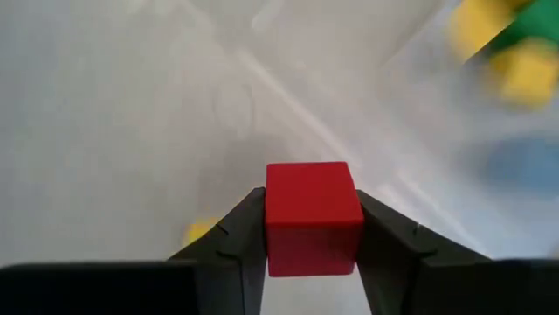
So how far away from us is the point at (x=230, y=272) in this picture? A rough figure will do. 5 cm
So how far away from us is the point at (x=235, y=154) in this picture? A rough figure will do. 19 cm
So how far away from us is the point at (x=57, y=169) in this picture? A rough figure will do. 19 cm
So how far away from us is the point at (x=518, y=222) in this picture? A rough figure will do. 20 cm
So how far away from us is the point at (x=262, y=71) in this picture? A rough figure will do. 19 cm
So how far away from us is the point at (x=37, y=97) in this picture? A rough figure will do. 19 cm
